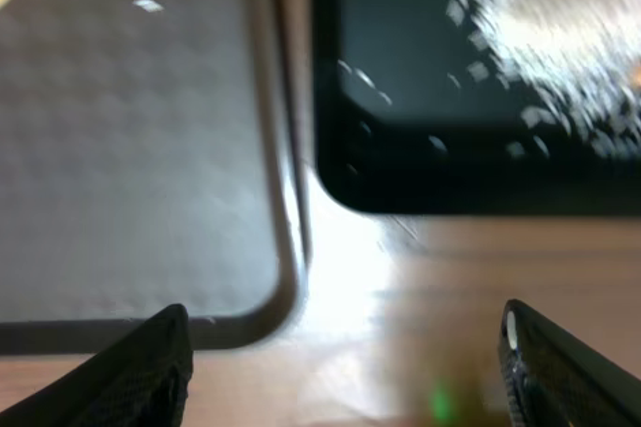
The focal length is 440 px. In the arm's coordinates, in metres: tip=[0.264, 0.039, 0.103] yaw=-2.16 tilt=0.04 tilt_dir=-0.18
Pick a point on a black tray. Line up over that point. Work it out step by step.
Black tray: pixel (412, 146)
Spot straight below the gripper: (341, 192)
Error right in the image ≈ 0.032 m
Error up in the image ≈ 0.007 m
Image right, in the arm's axes = (cos(yaw), sin(yaw)) = (cos(-2.16), sin(-2.16)) = (-0.556, -0.831)
Image up, in the arm's axes = (-sin(yaw), cos(yaw)) = (0.831, -0.556)
Move = error right × image right + error up × image up = 0.032 × (-0.556, -0.831) + 0.007 × (0.831, -0.556) = (-0.012, -0.030) m
New position = tip + move = (0.264, 0.039) + (-0.012, -0.030) = (0.252, 0.009) m
Length of the move = √((-0.012)² + (-0.030)²) = 0.032 m
Lined up already (within 0.02 m)? 0.032 ≥ 0.02, so no
